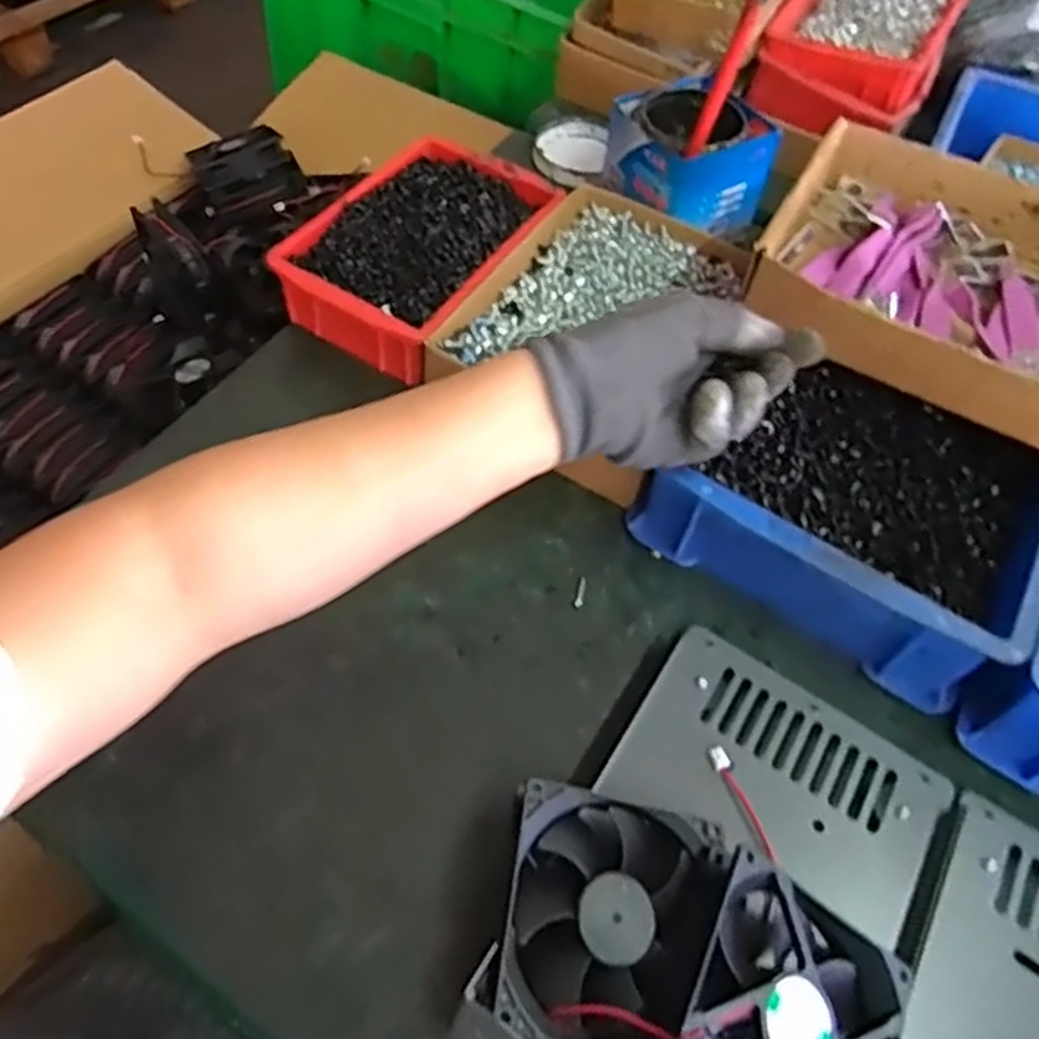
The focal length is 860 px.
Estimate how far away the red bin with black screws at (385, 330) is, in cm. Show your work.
Edge pixels: (470, 150), (325, 342)
True size ~ 17.7 cm
Size in pixels = sqrt((470 - 325)**2 + (342 - 150)**2) = 241 px
Depth = focal length * true size / size in pixels = 860 * 17.7 / 241 = 63.2 cm
